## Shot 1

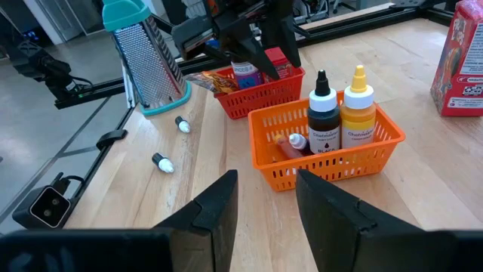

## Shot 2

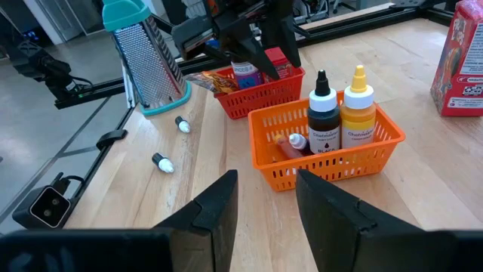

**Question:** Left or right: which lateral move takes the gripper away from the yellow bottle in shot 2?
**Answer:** left

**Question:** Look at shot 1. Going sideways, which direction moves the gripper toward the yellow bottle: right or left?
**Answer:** right

